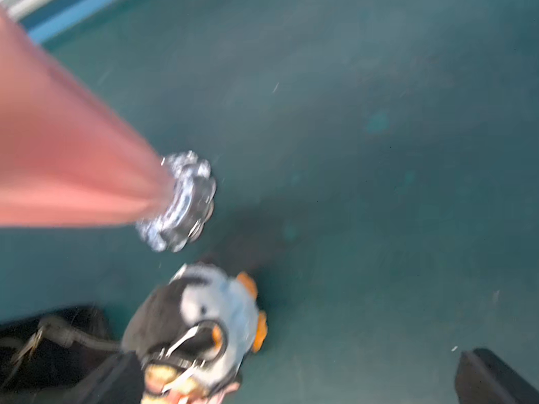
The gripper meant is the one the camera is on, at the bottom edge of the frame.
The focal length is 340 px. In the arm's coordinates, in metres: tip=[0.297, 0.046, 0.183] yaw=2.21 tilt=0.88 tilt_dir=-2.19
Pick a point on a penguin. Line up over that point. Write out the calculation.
Penguin: pixel (200, 317)
Spot straight below the gripper: (379, 355)
Error right in the picture ≈ -0.097 m
Error up in the picture ≈ 0.021 m
Picture right, in the arm's axes = (cos(yaw), sin(yaw)) = (cos(2.21), sin(2.21)) = (-0.597, 0.803)
Picture up, in the arm's axes = (-sin(yaw), cos(yaw)) = (-0.803, -0.597)
Move = error right × picture right + error up × picture up = -0.097 × (-0.597, 0.803) + 0.021 × (-0.803, -0.597) = (0.041, -0.090) m
Target = tip + move = (0.297, 0.046) + (0.041, -0.090) = (0.338, -0.044) m
Length of the move = √(0.041² + (-0.090)²) = 0.099 m
Lined up before the move (within 0.02 m)? 0.099 ≥ 0.02, so no
